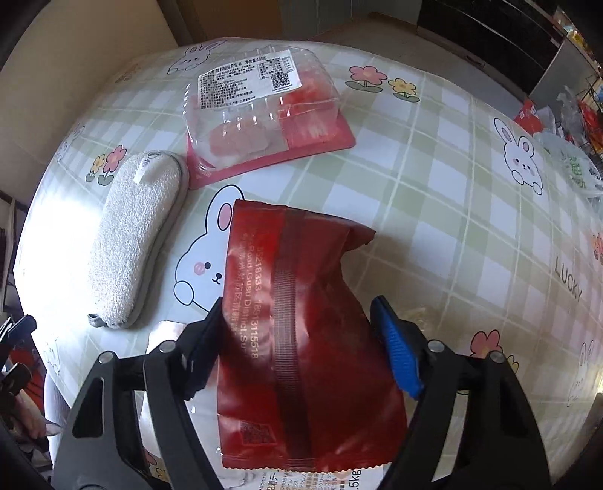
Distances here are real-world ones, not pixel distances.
distance the point at (215, 58) to the point at (153, 242): 0.262 meters.
point-to-point distance the point at (443, 126)–the point at (420, 148): 0.047 meters.
the point at (153, 242) z-depth: 0.146 meters.
distance camera to the point at (188, 285): 0.148 meters.
